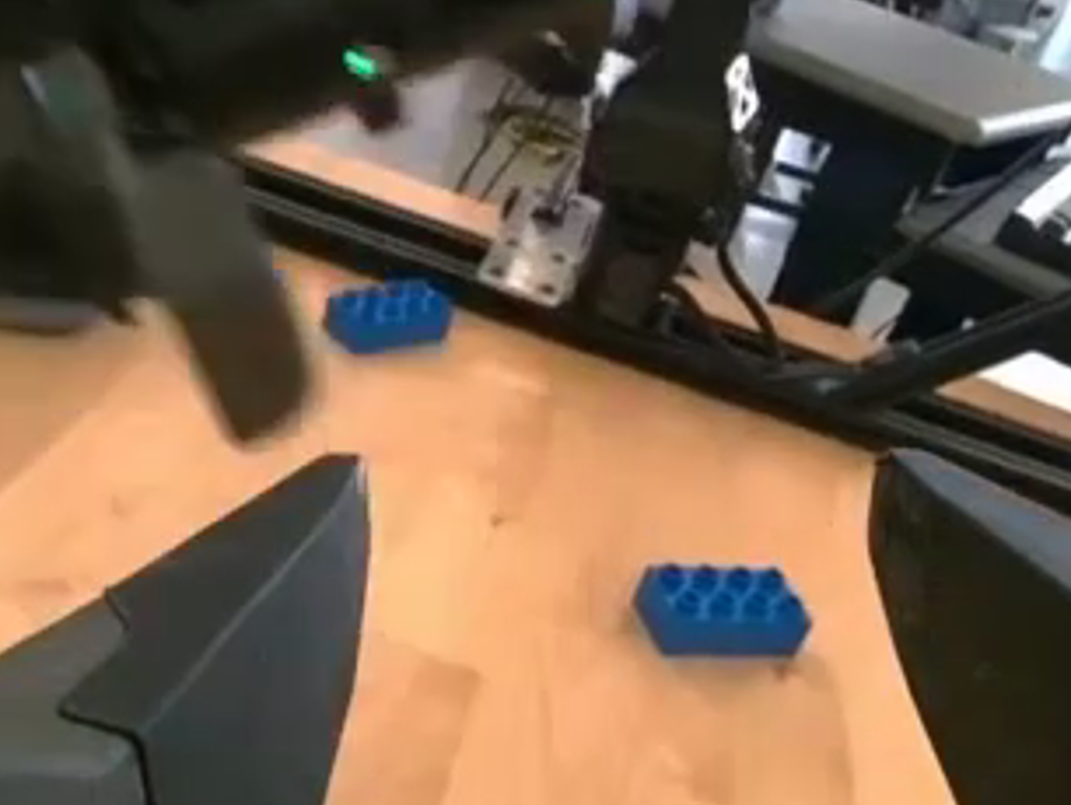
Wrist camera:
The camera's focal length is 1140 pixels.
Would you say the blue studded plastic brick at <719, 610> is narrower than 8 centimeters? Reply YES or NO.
YES
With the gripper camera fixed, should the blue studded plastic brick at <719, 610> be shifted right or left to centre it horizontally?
left
